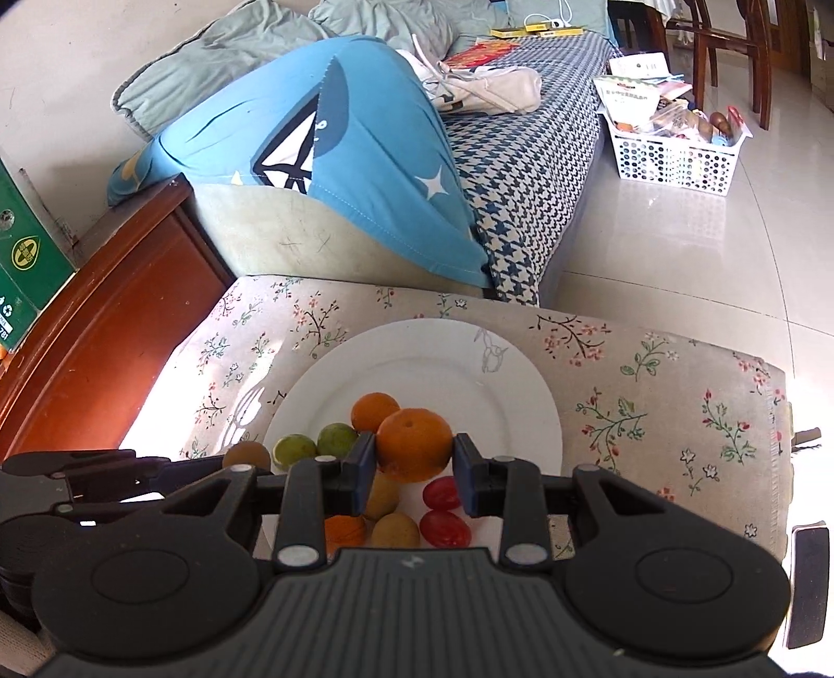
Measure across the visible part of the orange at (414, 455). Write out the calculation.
Real span: about 2.7 cm
Edge pixels: (414, 408), (414, 482)
Apparent span = 482 - 408 = 74 px
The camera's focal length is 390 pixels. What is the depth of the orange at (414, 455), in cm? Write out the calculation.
Distance from the camera = focal length * real span / apparent span = 390 * 2.7 / 74 = 14.2 cm
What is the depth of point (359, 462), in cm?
10.7
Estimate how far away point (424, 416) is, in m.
0.138
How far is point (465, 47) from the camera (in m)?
1.011
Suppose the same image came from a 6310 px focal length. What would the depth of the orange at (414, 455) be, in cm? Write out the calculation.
Distance from the camera = focal length * real span / apparent span = 6310 * 2.7 / 74 = 230.2 cm
